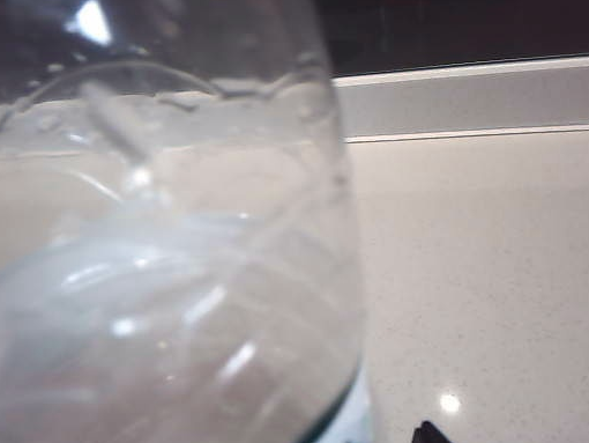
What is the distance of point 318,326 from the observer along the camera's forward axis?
0.293 metres

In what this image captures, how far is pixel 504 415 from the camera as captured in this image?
0.212 m

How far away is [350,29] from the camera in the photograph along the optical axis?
1.548 feet

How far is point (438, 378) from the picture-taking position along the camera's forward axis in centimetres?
23.2

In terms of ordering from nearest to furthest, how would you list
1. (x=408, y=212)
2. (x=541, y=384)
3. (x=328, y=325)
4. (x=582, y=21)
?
(x=541, y=384) → (x=328, y=325) → (x=408, y=212) → (x=582, y=21)

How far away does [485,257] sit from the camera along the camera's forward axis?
0.311 m

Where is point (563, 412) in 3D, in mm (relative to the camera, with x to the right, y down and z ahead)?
(105, 75, 210)

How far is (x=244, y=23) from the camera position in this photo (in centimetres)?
50.8

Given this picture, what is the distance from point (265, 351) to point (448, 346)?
9.3cm

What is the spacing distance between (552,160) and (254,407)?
12.07 inches

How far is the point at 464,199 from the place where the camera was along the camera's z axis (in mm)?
376

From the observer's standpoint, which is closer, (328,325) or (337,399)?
(337,399)

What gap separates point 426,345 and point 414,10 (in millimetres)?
317

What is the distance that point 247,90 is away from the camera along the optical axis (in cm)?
51.5

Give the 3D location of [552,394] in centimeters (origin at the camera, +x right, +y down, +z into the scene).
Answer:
(10.5, 7.1, 21.8)

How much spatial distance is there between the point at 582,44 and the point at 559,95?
0.149ft

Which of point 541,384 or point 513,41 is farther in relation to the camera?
point 513,41

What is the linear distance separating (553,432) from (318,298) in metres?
0.143

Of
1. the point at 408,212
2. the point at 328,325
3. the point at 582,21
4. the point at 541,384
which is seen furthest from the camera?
the point at 582,21

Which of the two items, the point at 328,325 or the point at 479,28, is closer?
the point at 328,325

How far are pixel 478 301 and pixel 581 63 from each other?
27.3 cm

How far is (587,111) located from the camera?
454 millimetres

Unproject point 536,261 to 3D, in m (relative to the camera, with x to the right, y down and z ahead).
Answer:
(0.135, 0.023, 0.302)
